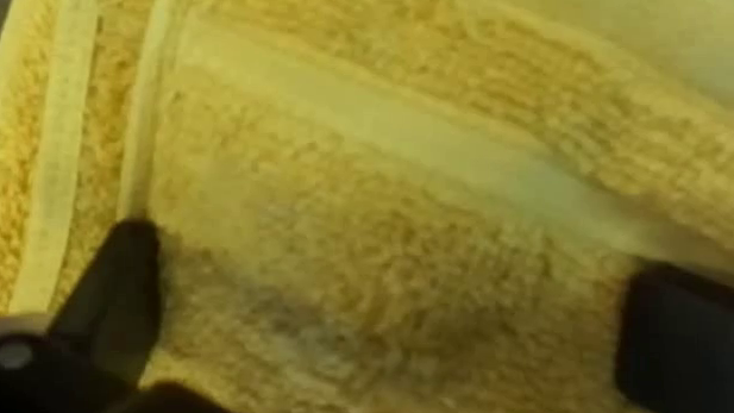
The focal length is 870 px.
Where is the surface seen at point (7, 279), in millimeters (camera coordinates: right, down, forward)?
(-63, 13, 149)

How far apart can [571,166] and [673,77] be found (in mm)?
20

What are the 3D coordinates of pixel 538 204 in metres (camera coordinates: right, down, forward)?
(0.026, -0.001, 0.139)

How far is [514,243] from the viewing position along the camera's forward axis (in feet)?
0.46

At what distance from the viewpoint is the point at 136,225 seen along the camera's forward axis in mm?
143

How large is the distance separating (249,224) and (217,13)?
0.04 metres

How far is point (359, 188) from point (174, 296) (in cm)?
3.8

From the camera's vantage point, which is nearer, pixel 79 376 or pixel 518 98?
pixel 79 376

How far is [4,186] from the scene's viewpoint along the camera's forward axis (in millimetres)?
146

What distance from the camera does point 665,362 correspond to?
0.14m

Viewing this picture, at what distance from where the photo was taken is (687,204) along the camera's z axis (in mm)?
138

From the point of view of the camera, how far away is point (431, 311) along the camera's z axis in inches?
5.72

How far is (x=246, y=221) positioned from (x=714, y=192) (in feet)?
0.23

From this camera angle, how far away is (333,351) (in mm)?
148

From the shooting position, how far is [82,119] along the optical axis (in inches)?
5.61

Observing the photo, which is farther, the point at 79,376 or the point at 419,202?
the point at 419,202

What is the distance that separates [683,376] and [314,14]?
0.251 ft

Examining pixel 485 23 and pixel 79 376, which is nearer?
pixel 79 376

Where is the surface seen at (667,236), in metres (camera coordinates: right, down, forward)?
(0.045, 0.004, 0.141)

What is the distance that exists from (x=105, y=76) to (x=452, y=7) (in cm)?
5.8

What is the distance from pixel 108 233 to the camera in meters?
0.14
